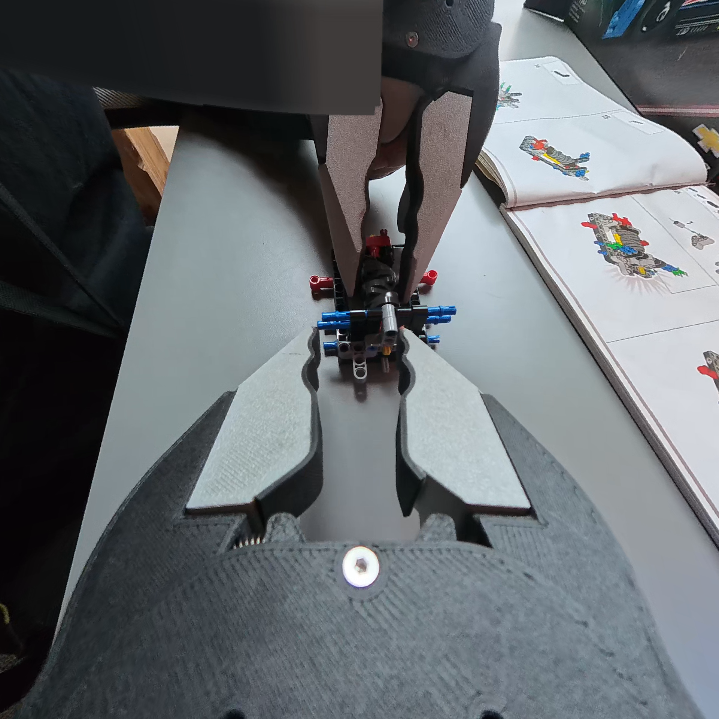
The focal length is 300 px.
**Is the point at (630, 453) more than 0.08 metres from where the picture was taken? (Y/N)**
Y.

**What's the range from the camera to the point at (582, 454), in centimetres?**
16.4 centimetres.

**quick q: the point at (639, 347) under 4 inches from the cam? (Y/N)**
N.

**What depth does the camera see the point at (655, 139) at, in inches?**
11.0 inches.

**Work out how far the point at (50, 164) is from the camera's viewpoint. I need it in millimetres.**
167 millimetres.

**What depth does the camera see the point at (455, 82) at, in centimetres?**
14.5 centimetres.

